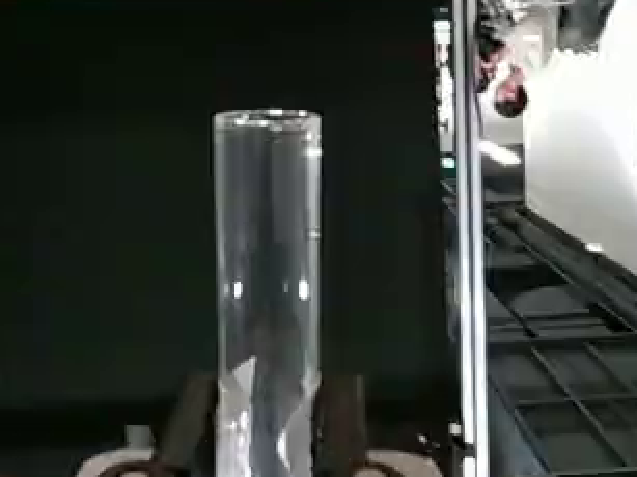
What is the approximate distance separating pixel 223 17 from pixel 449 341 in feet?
2.287

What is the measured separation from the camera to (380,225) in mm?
1424

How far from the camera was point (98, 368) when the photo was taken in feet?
4.751

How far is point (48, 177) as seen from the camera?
1364 millimetres

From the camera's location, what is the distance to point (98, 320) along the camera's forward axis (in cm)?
142.7

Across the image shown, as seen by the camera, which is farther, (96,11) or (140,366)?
(140,366)

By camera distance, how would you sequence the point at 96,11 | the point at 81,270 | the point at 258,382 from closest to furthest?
the point at 258,382
the point at 96,11
the point at 81,270

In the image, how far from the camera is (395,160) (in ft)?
4.600

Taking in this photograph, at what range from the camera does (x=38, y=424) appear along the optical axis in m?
1.462

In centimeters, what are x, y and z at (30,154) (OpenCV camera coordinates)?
(-48.8, -14.3, 135.3)

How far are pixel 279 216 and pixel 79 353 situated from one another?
137.0 centimetres

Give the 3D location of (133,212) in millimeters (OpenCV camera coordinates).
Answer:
(-317, -47, 1389)

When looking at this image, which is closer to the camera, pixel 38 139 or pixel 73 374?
pixel 38 139

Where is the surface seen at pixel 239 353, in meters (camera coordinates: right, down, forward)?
(-0.015, 0.021, 0.155)

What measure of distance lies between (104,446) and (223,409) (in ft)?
4.654

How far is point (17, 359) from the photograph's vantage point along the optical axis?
143.0cm

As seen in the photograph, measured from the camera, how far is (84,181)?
4.496ft

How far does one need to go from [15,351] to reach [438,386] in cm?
75.0

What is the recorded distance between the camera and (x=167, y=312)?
1.434m

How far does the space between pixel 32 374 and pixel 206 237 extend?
1.281 ft

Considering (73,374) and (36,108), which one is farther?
(73,374)

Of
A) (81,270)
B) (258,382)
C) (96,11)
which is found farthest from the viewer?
(81,270)

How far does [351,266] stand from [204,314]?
0.273 metres
